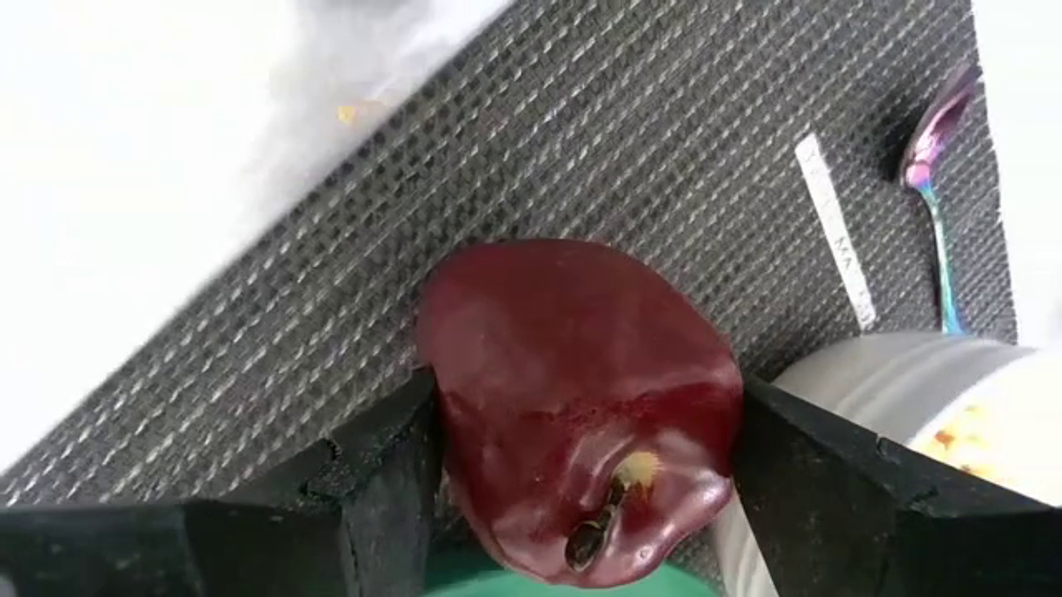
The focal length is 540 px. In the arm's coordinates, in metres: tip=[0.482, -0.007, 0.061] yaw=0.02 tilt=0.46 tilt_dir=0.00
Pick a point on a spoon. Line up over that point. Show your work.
Spoon: at (938, 123)
Where the gripper would land: (585, 397)
Gap right in the image ≈ 0.178 m
Gap up in the image ≈ 0.049 m
Image right, in the arm's axes = (cos(yaw), sin(yaw)) = (cos(0.02), sin(0.02)) = (1.000, 0.020)
Image up, in the arm's axes = (-sin(yaw), cos(yaw)) = (-0.020, 1.000)
Move = gap right × image right + gap up × image up = 0.178 × (1.000, 0.020) + 0.049 × (-0.020, 1.000) = (0.177, 0.053) m
Goal = tip + move = (0.482, -0.007) + (0.177, 0.053) = (0.659, 0.046) m
Distance to move = √(0.177² + 0.053²) = 0.185 m
Lined up already (within 0.02 m)? 0.185 ≥ 0.02, so no
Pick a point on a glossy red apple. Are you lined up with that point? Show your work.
Glossy red apple: at (581, 359)
Where the gripper would land: (585, 397)
Gap right in the image ≈ -0.010 m
Gap up in the image ≈ 0.017 m
Image right, in the arm's axes = (cos(yaw), sin(yaw)) = (cos(0.02), sin(0.02)) = (1.000, 0.020)
Image up, in the arm's axes = (-sin(yaw), cos(yaw)) = (-0.020, 1.000)
Move = gap right × image right + gap up × image up = -0.010 × (1.000, 0.020) + 0.017 × (-0.020, 1.000) = (-0.010, 0.017) m
Goal = tip + move = (0.482, -0.007) + (-0.010, 0.017) = (0.472, 0.010) m
Distance to move = √((-0.010)² + 0.017²) = 0.01972 m
Lined up (within 0.02 m)? 0.01972 < 0.02, so yes
